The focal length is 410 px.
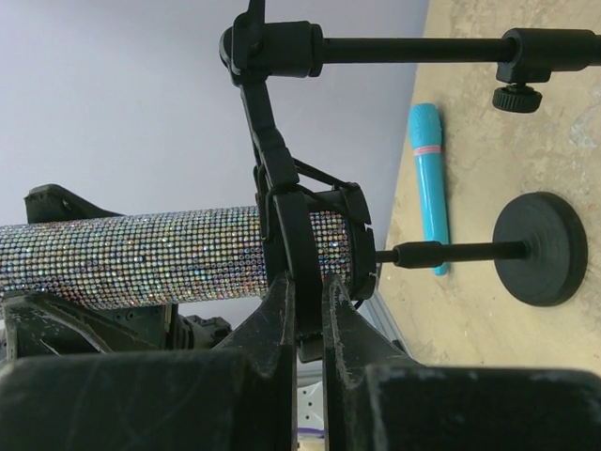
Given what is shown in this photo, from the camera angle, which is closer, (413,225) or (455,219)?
(455,219)

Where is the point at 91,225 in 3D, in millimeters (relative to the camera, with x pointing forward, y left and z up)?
(165, 83, 0)

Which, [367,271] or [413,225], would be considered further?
[413,225]

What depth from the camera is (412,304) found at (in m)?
0.673

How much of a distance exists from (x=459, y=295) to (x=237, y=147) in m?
0.433

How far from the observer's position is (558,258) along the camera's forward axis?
344mm

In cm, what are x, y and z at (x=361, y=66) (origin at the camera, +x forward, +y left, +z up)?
(68.0, -10.2, 26.6)

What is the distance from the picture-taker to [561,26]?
13.98 inches

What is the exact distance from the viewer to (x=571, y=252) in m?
0.332

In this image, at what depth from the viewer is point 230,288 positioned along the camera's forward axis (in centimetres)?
16.4

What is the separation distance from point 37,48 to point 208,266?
62.0 cm

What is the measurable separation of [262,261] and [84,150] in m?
0.635

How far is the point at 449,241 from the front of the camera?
1.795 feet

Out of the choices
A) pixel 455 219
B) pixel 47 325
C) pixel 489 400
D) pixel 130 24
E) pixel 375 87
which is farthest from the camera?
pixel 375 87

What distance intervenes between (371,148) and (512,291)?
0.414 meters

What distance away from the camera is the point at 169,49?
62.7cm

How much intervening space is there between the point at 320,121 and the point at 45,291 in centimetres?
61.0

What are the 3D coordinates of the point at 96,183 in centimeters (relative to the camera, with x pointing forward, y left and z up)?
(70.6, 34.8, 7.1)

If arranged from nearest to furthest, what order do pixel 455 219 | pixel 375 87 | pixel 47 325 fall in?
1. pixel 47 325
2. pixel 455 219
3. pixel 375 87

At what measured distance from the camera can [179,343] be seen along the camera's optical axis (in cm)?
21.1

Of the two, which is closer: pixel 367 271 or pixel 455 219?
pixel 367 271

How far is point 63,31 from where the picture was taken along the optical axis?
0.596m

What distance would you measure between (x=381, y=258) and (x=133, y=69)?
502 millimetres
